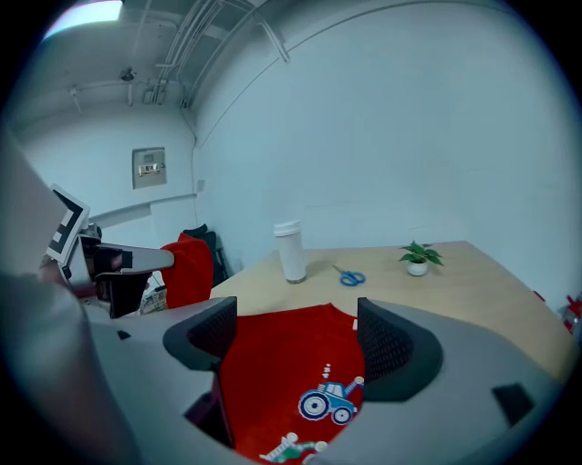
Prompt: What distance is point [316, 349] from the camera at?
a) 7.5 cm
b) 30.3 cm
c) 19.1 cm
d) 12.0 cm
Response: c

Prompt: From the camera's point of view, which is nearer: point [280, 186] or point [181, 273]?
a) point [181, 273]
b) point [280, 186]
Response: a

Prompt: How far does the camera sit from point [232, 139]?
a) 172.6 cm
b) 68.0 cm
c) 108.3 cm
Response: c

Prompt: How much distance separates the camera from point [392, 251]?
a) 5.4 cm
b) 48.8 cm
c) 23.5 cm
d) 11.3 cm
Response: b

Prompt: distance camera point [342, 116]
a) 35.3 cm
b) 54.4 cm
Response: b

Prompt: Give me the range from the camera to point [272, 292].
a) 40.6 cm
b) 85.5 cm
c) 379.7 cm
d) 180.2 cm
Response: a

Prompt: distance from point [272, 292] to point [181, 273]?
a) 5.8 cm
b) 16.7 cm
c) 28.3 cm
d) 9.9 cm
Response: c

